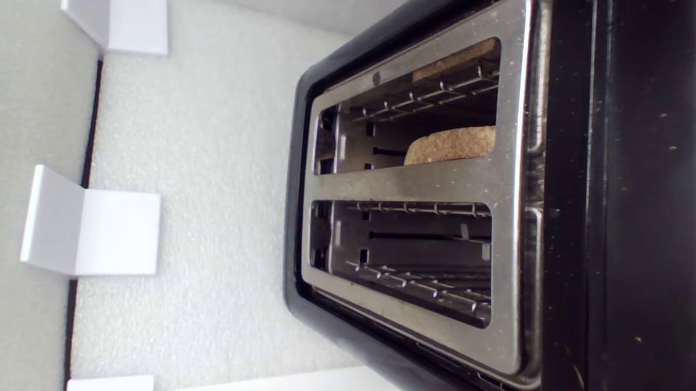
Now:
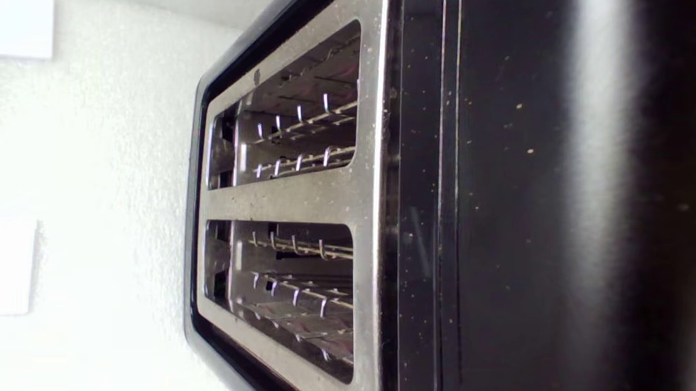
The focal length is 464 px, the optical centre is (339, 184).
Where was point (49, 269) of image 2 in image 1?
[172, 239]
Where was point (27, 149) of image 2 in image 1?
[150, 135]
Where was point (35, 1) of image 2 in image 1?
[151, 3]
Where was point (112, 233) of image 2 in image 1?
[221, 211]
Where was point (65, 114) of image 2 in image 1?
[180, 105]
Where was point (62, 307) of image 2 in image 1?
[183, 272]
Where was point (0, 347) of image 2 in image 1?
[133, 304]
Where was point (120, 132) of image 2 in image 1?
[225, 122]
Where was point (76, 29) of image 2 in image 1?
[186, 29]
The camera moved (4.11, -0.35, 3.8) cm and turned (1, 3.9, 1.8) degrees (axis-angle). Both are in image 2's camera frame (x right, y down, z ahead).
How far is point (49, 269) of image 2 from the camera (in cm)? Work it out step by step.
Same point in image 1: (172, 239)
Lens distortion: small
Without the rotation = (172, 239) rotated by (-1, -3.9, -1.8) degrees = (137, 255)
Disparity in x = 137 - 49 = 88 px
Pixels from centre = 137 - 339 = -202 px
Depth = (focal length * move right - pixels from centre * move ahead) / disparity = (464 * 4.11 - (-202) * 3.8) / 88 = (1907.04 - (-767.6)) / 88 = 2674.64 / 88 = 30.4 cm
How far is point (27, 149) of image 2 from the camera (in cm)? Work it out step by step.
Same point in image 1: (150, 135)
Lens distortion: small
Without the rotation = (150, 135) rotated by (-1, -3.9, -1.8) degrees = (111, 148)
Disparity in x = 111 - 27 = 84 px
Pixels from centre = 111 - 339 = -228 px
Depth = (focal length * move right - pixels from centre * move ahead) / disparity = (464 * 4.11 - (-228) * 3.8) / 84 = (1907.04 - (-866.4)) / 84 = 2773.44 / 84 = 33.0 cm
